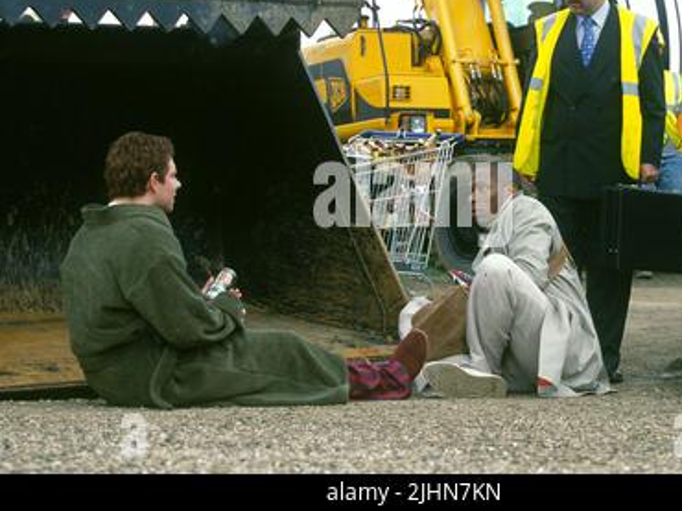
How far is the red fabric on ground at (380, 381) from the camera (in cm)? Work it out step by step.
Opposite edges: (348, 380), (413, 380)
Real size ≈ 27.5 cm
Apparent size = 413 − 348 = 65 px
Focal length ≈ 1700 px
Distance from the camera = focal length × real size ÷ apparent size = 1700 × 27.5 ÷ 65 = 719.2 cm
